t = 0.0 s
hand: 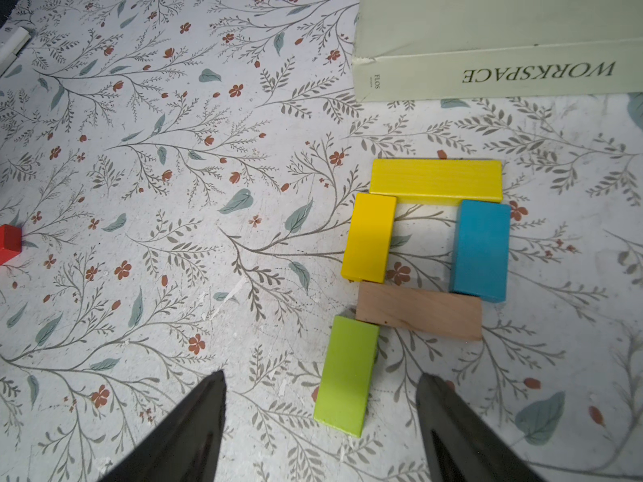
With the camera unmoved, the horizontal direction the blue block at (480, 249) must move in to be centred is left.
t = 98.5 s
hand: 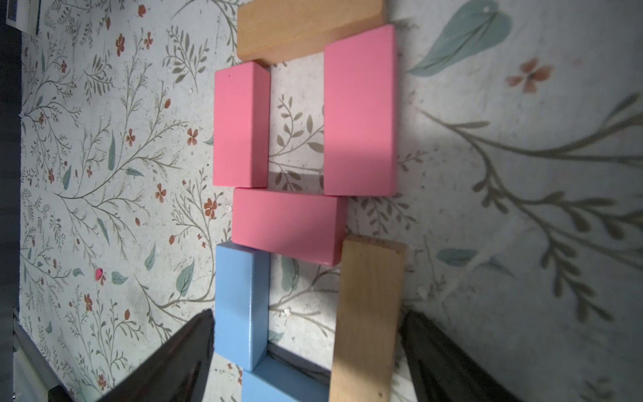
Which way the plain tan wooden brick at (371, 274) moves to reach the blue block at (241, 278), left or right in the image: left.
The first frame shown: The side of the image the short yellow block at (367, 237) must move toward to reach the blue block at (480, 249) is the right.
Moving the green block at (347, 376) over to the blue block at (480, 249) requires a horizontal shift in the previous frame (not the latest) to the right.
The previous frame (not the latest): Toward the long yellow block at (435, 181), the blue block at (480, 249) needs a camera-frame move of 0.8 inches to the left, 1.8 inches up and 0.8 inches forward.
